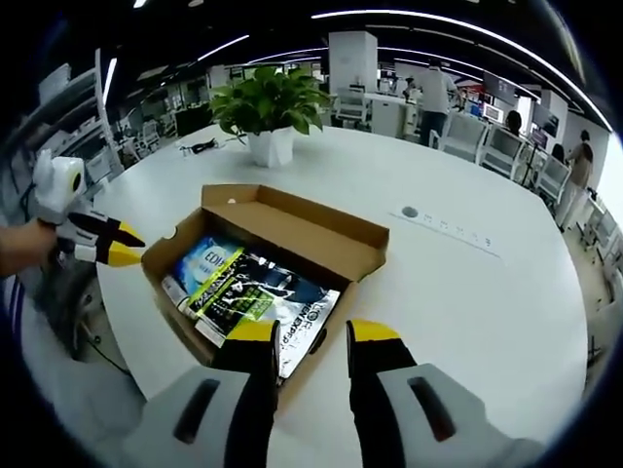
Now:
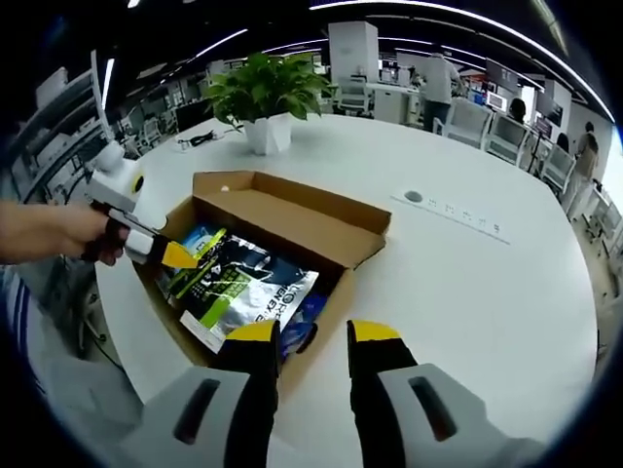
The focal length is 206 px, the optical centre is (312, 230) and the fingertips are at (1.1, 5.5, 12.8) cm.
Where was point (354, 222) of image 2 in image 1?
[355, 237]
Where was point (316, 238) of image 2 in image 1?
[320, 252]
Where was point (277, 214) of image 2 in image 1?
[284, 228]
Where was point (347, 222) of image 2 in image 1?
[348, 237]
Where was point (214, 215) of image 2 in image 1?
[223, 227]
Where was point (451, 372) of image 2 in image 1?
[449, 373]
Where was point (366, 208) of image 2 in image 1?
[366, 224]
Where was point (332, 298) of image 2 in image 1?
[337, 309]
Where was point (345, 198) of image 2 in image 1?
[345, 214]
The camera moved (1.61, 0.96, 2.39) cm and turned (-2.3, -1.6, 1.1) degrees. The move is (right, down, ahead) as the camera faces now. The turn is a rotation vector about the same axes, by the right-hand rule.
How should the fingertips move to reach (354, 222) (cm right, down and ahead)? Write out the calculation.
In image 1: (355, 237)
Lens distortion: small
With the camera's turn undone = (355, 237) rotated by (2.3, 1.6, -1.1) degrees = (361, 228)
Shift in x = 361 - 354 = 7 px, too small to triangulate
Depth: about 33.3 cm
Right of the camera = (x - centre x) * depth / focal length = (354 - 312) * 33.3 / 206 = 6.8 cm
Down from the camera = (y - centre y) * depth / focal length = (222 - 230) * 33.3 / 206 = -1.3 cm
From the fingertips = (right, down, depth) - fingertips = (6.8, -1.3, 33.3) - (1.1, 5.5, 12.8) = (5.7, -6.8, 20.5) cm
Is that point where the fingertips would close? no
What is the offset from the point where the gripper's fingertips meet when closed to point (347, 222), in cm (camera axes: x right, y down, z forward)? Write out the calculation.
In image 1: (348, 237)
Lens distortion: small
With the camera's turn undone = (348, 237) rotated by (2.3, 1.6, -1.1) degrees = (354, 228)
Shift in x = 354 - 347 = 7 px, too small to triangulate
Depth: about 34.1 cm
Right of the camera = (x - centre x) * depth / focal length = (347 - 312) * 34.1 / 206 = 5.8 cm
Down from the camera = (y - centre y) * depth / focal length = (222 - 230) * 34.1 / 206 = -1.3 cm
From the fingertips = (right, down, depth) - fingertips = (5.8, -1.3, 34.1) - (1.1, 5.5, 12.8) = (4.7, -6.8, 21.3) cm
Is that point where the fingertips would close? no
